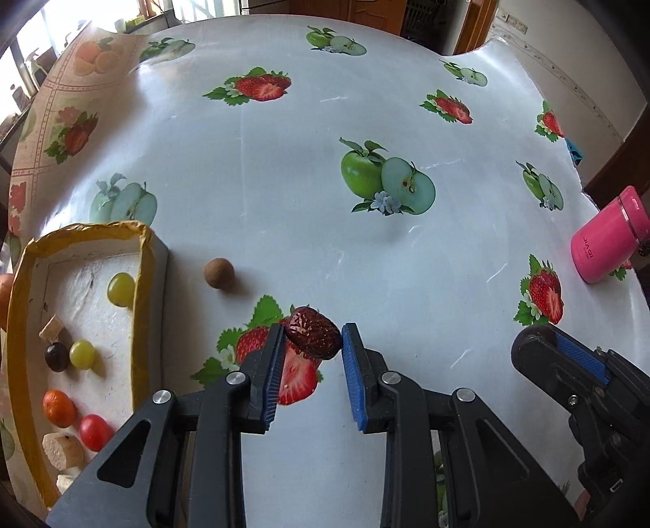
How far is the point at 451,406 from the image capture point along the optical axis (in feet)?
0.200

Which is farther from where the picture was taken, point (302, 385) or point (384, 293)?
point (384, 293)

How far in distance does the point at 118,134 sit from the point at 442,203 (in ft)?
1.162

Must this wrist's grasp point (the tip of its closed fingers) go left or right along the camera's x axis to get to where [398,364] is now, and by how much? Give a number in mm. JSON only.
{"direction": "right", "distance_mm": 59}

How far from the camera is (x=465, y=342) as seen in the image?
0.156 m

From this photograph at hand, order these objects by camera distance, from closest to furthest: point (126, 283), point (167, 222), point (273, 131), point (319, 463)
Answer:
point (319, 463), point (126, 283), point (167, 222), point (273, 131)

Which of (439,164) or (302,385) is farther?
(439,164)

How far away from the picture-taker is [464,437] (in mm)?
46

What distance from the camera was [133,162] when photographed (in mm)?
187

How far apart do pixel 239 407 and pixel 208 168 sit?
192mm

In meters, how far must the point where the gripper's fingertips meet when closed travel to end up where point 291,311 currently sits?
0.041

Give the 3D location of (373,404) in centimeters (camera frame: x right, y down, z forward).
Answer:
(2.0, 4.4, 7.0)

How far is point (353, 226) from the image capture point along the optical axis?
191 mm

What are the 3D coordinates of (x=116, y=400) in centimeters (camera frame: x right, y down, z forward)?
(-15.4, 10.5, 12.9)

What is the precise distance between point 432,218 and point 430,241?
2.4 cm

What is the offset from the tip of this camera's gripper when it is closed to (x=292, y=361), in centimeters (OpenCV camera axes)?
(-1.3, 2.8, 2.5)

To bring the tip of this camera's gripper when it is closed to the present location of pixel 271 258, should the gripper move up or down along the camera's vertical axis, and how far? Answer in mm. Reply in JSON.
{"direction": "up", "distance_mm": 40}

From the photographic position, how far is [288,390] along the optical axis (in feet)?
0.484

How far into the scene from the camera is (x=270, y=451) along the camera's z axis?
0.129 m

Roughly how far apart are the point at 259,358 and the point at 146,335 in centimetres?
9.2

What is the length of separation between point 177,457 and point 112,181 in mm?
254

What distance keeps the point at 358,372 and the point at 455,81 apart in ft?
1.514

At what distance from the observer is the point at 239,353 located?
15.6 centimetres

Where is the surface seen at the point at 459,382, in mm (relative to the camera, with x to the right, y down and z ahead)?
(106, 84, 144)

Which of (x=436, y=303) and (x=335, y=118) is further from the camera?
(x=335, y=118)

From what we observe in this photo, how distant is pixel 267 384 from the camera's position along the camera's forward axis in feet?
0.254

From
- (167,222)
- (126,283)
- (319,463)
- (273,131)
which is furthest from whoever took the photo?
(273,131)
